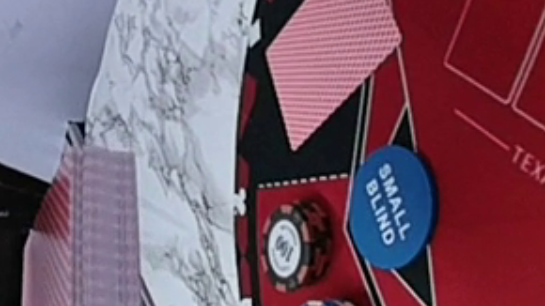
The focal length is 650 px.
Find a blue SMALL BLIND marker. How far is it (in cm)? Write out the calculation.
Location: (393, 196)
Endpoints: (394, 147), (394, 269)
Size in the image = 269 - 147 = 122 px
Real size ≈ 4.8 cm
Distance = focal length × real size / size in the image = 650 × 4.8 / 122 = 25.6 cm
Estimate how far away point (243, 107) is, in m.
0.366
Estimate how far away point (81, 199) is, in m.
0.153
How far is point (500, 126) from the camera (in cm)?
20.5
